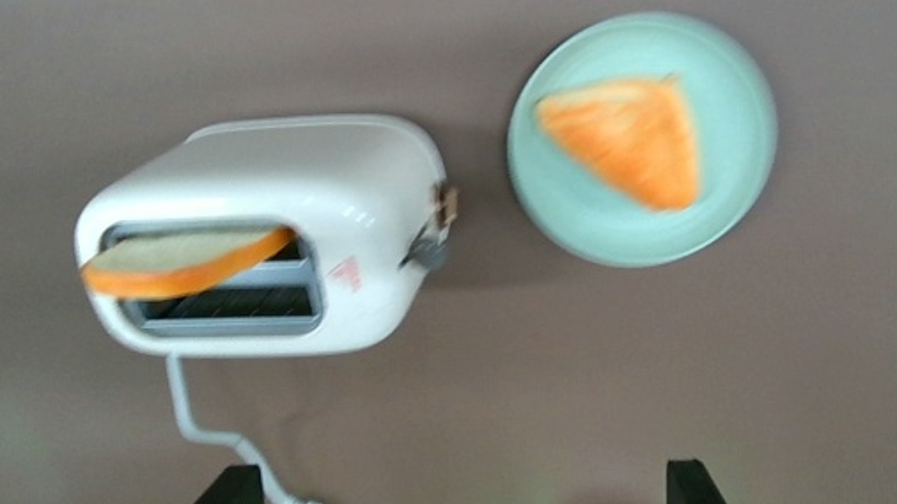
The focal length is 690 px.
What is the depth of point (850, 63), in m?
0.512
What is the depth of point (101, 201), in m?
0.443
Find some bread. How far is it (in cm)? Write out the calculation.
Location: (626, 130)
Edge pixels: (564, 150), (694, 139)
Span in pixels = sqrt((694 - 564)**2 + (150 - 139)**2) = 130 px
Real span ~ 10.0 cm
Depth = focal length * real span / span in pixels = 690 * 10.0 / 130 = 53.1 cm
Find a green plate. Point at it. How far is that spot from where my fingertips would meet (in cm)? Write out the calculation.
Where the fingertips would meet: pixel (472, 456), depth ~ 15.5 cm
Green plate: pixel (584, 215), depth ~ 57.3 cm
Ahead = object depth - fingertip depth = 57.3 - 15.5 = 41.8 cm
Right of the fingertips ~ 6.7 cm
Down from the fingertips ~ -5.8 cm
Total distance = sqrt(ahead**2 + right**2 + down**2) = sqrt(41.8**2 + 6.7**2 + (-5.8)**2) = 42.7 cm
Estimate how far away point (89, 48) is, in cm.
56.6
